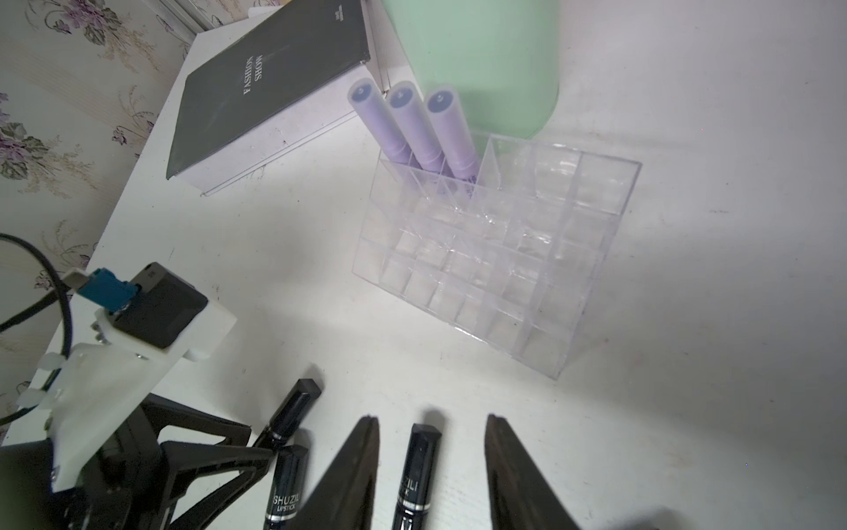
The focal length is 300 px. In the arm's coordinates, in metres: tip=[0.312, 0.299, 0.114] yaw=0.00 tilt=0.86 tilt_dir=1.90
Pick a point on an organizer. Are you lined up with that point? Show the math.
Organizer: pixel (573, 293)
Going straight down, the gripper lands at: (487, 405)
Gap right in the picture ≈ 0.059 m
Gap up in the picture ≈ 0.063 m
Picture right, in the arm's axes = (cos(yaw), sin(yaw)) = (cos(0.00), sin(0.00)) = (1.000, 0.000)
Picture up, in the arm's axes = (-sin(yaw), cos(yaw)) = (0.000, 1.000)
Move = gap right × picture right + gap up × picture up = 0.059 × (1.000, 0.000) + 0.063 × (0.000, 1.000) = (0.059, 0.063) m
Target = tip + move = (0.312, 0.299) + (0.059, 0.063) = (0.371, 0.362) m
Length of the move = √(0.059² + 0.063²) = 0.086 m
Lined up (within 0.02 m)? 0.086 ≥ 0.02, so no
